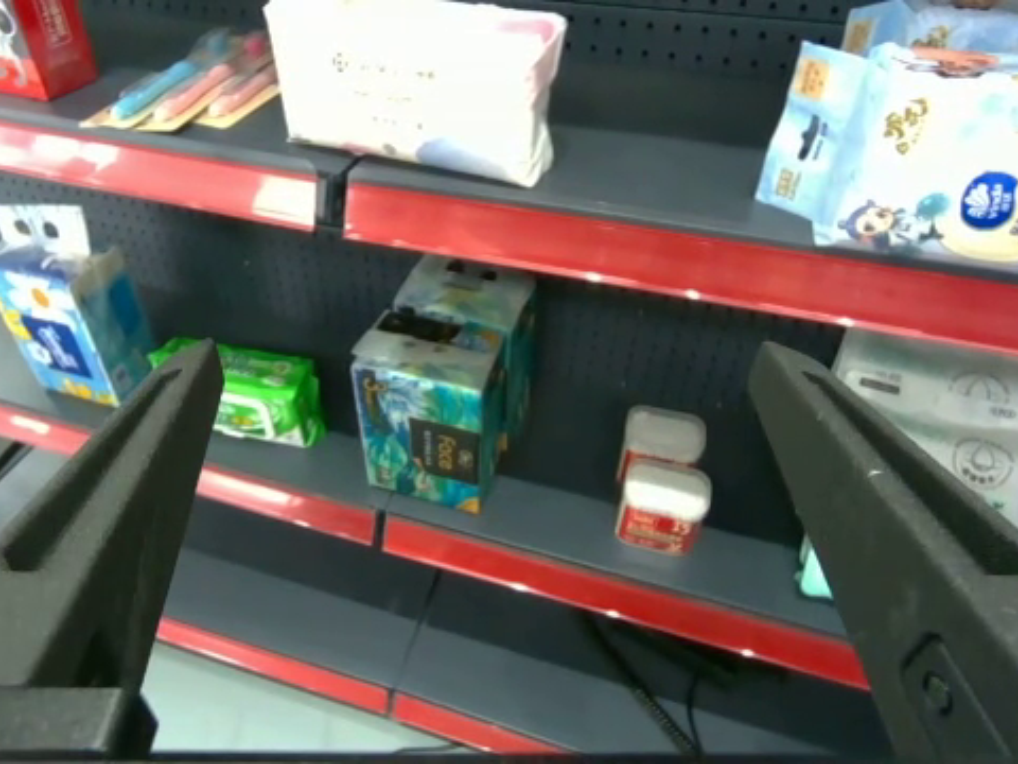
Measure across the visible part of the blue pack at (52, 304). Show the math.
Real size ≈ 15.3 cm
Edges: (7, 327), (125, 269)
Apparent size = √((125 − 7)² + (327 − 269)²) = 131 px
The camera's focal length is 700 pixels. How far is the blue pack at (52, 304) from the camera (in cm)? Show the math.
Depth = focal length × real size / apparent size = 700 × 15.3 / 131 = 81.8 cm
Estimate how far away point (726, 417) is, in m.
0.78
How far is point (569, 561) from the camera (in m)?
0.70
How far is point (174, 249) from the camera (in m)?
0.87
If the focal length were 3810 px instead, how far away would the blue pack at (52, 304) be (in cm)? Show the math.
Depth = focal length × real size / apparent size = 3810 × 15.3 / 131 = 445.0 cm
